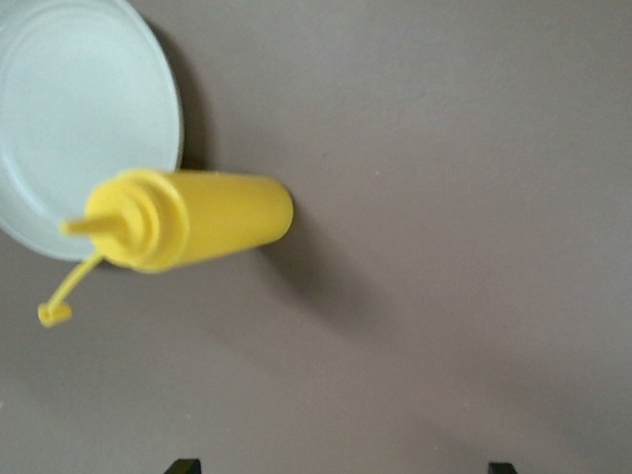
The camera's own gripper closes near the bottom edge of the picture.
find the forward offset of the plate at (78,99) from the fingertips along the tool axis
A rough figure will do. Looks like 22 centimetres.
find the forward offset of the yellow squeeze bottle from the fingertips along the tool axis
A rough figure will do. Looks like 6 centimetres.
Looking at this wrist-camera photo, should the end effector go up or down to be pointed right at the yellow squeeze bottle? That's a move up.
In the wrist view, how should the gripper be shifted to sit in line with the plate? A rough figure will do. Approximately 21 centimetres to the left and 18 centimetres up.
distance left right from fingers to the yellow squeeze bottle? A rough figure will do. Best guess: 9 centimetres to the left.
